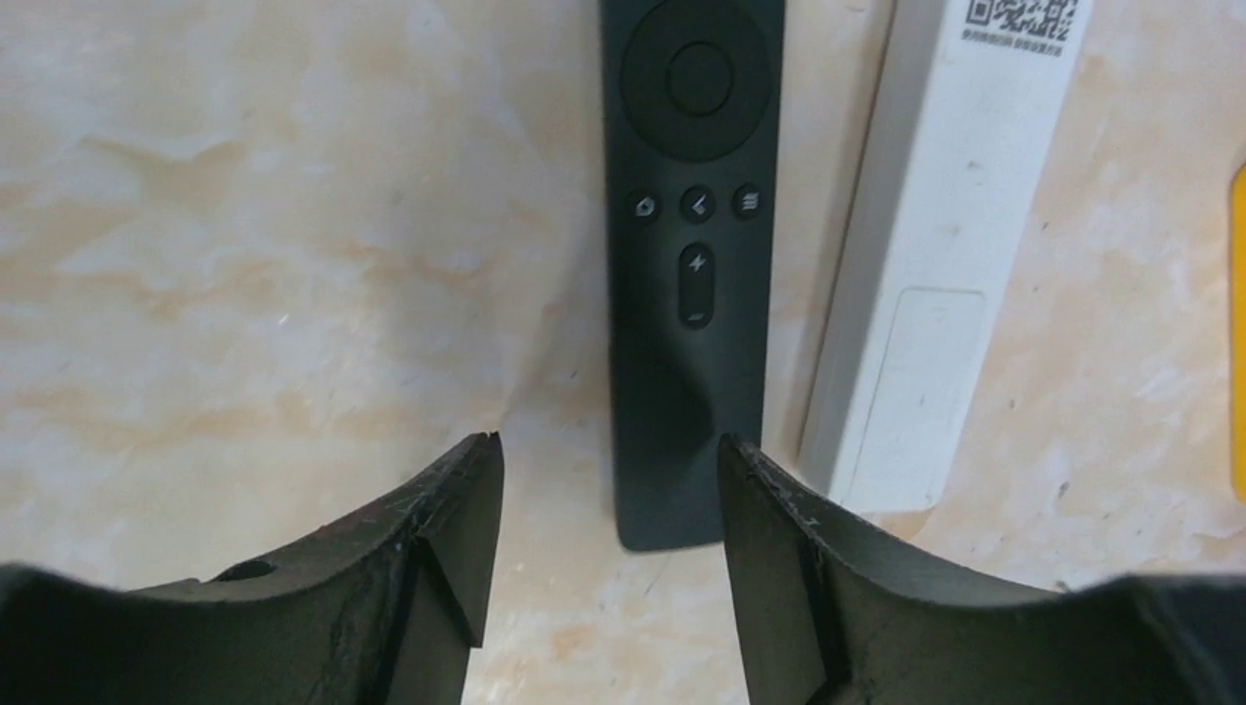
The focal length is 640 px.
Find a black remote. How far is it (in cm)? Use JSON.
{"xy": [689, 50], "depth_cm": 12.9}
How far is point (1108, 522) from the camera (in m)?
0.221
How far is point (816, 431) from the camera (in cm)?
17.1
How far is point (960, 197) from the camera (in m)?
0.142
